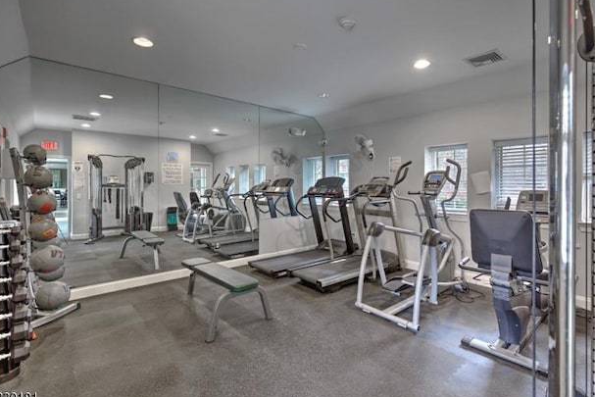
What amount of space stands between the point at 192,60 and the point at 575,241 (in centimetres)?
371

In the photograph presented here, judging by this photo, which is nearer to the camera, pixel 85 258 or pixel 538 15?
pixel 538 15

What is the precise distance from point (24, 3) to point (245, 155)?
3.76 m

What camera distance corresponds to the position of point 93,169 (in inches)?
196

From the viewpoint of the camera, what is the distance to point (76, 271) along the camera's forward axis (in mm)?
4377

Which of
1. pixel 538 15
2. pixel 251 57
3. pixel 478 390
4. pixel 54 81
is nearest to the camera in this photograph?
pixel 478 390

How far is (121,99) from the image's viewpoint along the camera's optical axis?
455 centimetres

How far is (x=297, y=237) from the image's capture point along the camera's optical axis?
5966 mm

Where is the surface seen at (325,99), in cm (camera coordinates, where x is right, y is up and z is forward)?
(47, 163, 504)

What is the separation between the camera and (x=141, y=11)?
2510 mm

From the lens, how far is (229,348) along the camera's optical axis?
8.42 feet

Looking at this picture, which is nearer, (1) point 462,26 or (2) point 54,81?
(1) point 462,26

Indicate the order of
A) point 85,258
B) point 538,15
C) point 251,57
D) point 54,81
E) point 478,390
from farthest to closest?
point 85,258
point 54,81
point 251,57
point 538,15
point 478,390

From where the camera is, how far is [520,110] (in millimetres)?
3820

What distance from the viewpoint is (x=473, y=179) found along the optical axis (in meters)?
4.22

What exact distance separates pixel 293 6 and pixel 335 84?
196 cm

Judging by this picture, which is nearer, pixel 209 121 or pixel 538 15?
pixel 538 15

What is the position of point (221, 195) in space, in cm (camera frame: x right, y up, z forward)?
(-151, 6, 607)

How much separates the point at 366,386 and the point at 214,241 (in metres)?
4.29

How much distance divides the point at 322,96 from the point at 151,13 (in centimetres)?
283

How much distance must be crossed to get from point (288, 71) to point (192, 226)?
3.96m

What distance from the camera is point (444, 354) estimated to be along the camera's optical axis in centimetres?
249

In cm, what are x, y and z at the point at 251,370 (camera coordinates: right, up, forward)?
(-34, -126, 227)
